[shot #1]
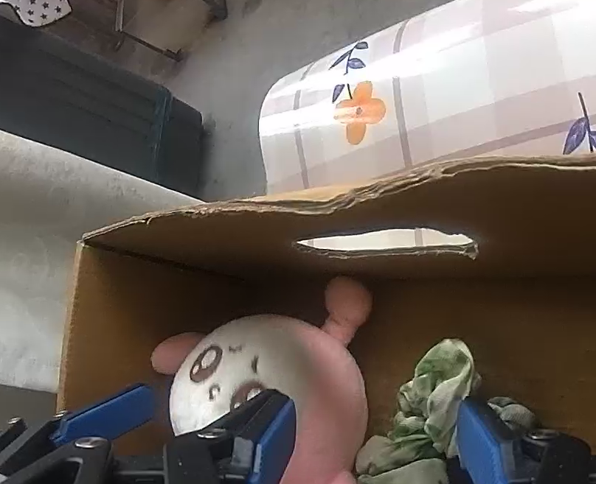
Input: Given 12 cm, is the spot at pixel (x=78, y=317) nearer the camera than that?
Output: No
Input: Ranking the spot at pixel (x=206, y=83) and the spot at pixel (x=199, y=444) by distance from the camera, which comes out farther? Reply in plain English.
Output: The spot at pixel (x=206, y=83), by depth.
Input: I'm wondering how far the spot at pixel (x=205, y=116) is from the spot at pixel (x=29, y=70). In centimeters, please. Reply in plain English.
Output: Roughly 42.9 cm in a straight line.
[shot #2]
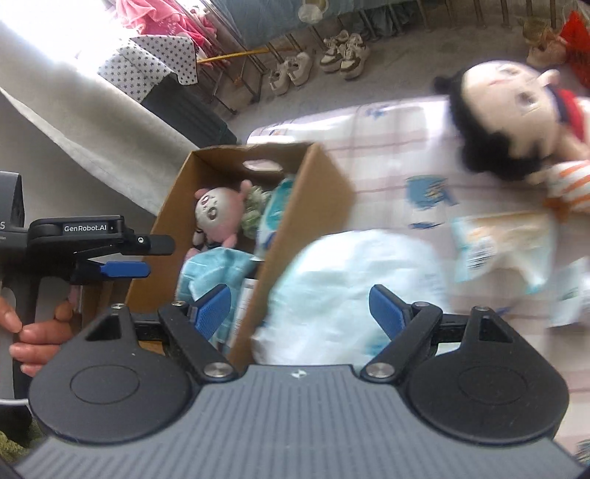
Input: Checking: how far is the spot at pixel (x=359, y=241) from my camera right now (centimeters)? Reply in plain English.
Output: 23.8 cm or so.
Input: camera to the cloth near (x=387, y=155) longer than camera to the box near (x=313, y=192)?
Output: Yes
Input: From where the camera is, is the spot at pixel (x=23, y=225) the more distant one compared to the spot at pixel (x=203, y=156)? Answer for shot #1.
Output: No
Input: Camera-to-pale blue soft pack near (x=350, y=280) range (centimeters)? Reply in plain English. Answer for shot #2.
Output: It's 21.8 cm away.
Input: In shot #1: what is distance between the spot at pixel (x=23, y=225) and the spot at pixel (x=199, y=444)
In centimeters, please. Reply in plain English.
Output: About 64.4 cm, straight-line.
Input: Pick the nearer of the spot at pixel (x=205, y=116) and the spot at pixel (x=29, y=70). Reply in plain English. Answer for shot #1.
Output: It looks like the spot at pixel (x=29, y=70) is nearer.
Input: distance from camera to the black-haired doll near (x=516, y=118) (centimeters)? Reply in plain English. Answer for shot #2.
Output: The camera is 18.6 cm from the black-haired doll near (x=516, y=118).
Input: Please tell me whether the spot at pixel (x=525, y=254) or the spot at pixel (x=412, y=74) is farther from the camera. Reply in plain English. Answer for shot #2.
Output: The spot at pixel (x=412, y=74) is more distant.
